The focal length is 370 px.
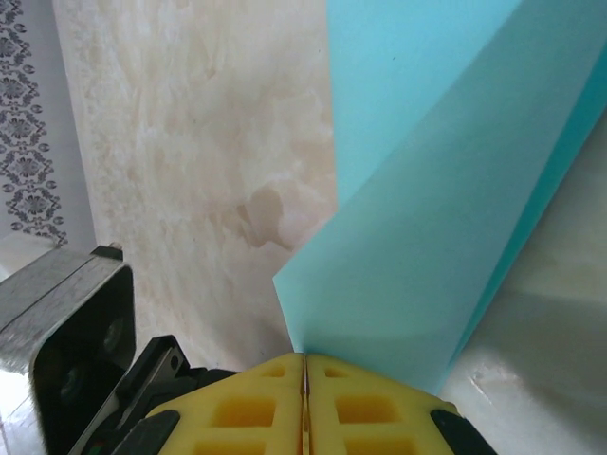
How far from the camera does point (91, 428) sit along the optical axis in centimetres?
10.9

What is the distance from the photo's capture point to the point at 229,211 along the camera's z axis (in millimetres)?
191

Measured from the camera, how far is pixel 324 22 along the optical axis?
11.5 centimetres

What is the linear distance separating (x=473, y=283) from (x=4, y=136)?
2.256 ft

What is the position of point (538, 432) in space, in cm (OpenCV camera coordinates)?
(5.4, 4.6, 8.5)

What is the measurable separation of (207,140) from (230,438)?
0.167 meters

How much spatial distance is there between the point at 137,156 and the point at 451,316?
293 millimetres

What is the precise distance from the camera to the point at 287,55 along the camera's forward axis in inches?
5.22

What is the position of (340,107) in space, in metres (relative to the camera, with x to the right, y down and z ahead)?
(0.012, -0.038, 0.115)

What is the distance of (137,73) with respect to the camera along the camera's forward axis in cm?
27.5

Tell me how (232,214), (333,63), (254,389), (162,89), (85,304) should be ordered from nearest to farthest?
(254,389) < (85,304) < (333,63) < (232,214) < (162,89)

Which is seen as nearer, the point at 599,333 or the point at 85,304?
the point at 599,333

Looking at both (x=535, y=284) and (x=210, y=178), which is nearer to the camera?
(x=535, y=284)

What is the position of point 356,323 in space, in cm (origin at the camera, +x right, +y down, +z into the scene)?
(1.4, 2.5, 10.2)

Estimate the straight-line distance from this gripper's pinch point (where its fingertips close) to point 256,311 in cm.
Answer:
9.7

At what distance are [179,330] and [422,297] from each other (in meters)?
0.250

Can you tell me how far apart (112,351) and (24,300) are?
0.032 m

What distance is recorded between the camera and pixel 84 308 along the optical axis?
94 mm

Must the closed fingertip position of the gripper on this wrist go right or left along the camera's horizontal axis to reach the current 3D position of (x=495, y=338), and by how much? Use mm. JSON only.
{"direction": "right", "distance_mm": 46}

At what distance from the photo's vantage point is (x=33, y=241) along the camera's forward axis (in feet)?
0.381

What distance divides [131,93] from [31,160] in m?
0.395

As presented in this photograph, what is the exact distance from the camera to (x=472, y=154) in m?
0.081

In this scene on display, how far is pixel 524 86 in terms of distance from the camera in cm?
7.1

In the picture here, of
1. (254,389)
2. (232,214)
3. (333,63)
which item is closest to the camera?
(254,389)

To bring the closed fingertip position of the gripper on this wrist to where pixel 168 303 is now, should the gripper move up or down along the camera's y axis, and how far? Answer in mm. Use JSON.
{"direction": "down", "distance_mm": 26}

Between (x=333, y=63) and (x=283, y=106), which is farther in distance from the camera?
(x=283, y=106)

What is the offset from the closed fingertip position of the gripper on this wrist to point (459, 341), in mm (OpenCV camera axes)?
(40, -7, 3)
